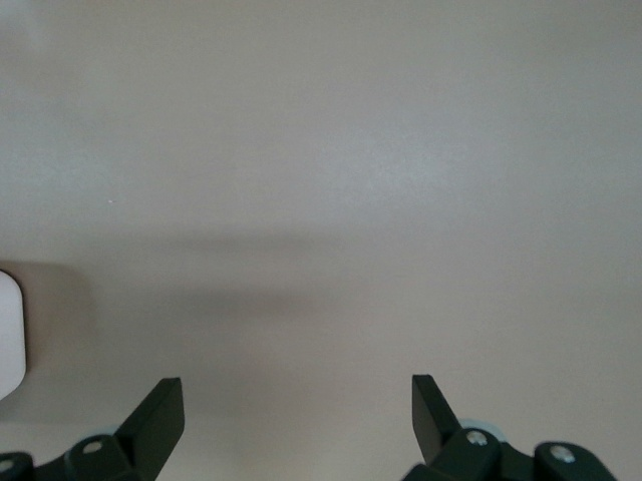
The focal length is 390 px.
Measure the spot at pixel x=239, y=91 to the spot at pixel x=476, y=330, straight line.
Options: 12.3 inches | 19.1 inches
19.1 inches
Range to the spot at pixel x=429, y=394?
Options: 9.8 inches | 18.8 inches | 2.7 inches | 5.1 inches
5.1 inches
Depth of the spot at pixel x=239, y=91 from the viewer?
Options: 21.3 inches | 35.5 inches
21.3 inches
